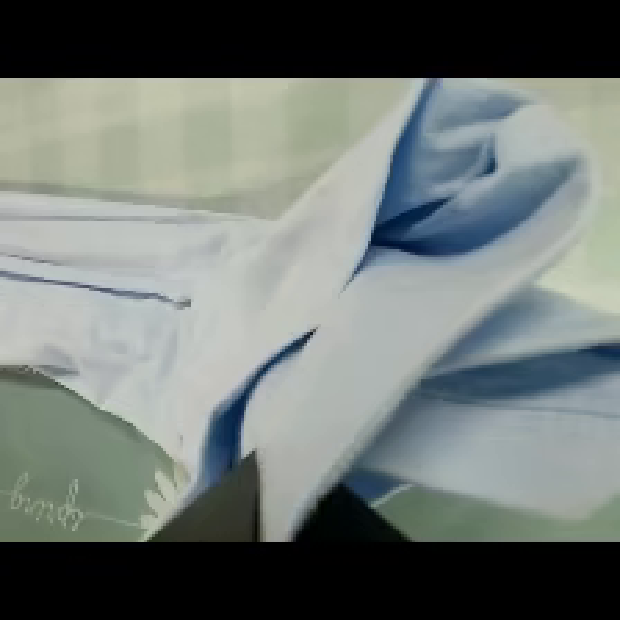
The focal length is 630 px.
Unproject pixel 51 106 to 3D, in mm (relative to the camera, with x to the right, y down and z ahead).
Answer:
(-164, -180, 480)

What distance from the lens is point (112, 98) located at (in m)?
0.45

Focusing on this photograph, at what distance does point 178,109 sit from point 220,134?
0.127 feet

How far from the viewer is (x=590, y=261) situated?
292 millimetres

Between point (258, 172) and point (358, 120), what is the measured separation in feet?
0.23

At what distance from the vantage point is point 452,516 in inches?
13.51

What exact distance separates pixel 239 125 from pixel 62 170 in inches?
6.37

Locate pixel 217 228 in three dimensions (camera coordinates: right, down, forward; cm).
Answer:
(-3.3, -7.4, 40.3)

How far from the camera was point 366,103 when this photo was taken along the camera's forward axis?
1.129 feet

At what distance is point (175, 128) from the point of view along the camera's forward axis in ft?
1.37

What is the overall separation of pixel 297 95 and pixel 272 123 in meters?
0.02

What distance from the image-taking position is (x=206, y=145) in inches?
15.99

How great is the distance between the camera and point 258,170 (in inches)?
15.20

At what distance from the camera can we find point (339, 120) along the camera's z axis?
13.93 inches

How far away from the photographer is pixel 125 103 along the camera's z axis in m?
0.44

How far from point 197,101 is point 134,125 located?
5.7 centimetres

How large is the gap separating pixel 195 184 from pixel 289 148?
73 mm

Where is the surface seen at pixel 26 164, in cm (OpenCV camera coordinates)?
(-19.0, -14.1, 49.7)
